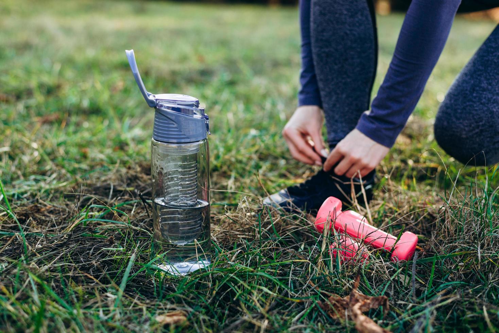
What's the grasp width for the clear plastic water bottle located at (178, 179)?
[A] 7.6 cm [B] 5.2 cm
A
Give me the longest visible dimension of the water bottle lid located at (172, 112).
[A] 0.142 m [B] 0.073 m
A
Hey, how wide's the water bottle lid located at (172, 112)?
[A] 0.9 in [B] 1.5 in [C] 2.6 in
C
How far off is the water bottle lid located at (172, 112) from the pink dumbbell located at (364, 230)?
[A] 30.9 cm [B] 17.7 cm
A
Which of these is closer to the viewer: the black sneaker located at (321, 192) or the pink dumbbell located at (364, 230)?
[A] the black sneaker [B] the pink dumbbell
B
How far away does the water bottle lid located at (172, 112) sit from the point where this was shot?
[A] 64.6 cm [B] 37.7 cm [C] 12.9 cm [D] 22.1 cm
A
